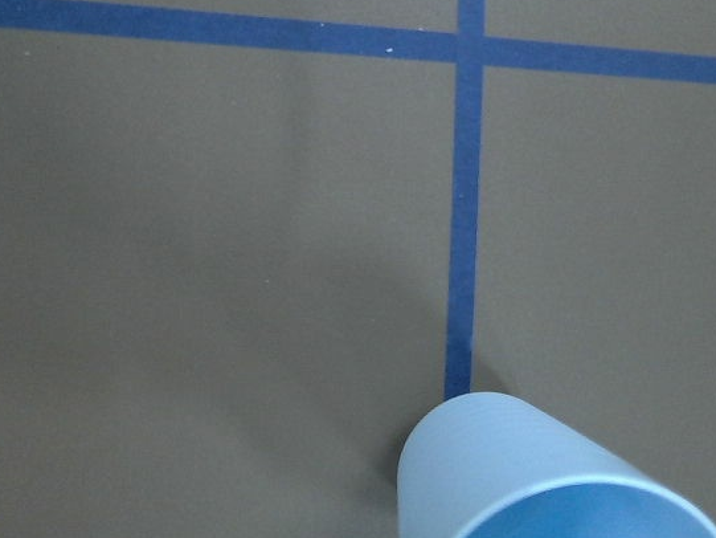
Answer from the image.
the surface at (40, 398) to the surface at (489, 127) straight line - 173mm
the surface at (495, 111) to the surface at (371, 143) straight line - 46mm
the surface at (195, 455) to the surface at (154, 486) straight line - 17mm
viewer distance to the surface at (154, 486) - 204mm
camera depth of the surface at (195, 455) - 206mm
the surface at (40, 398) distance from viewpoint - 195mm
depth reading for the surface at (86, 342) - 196mm
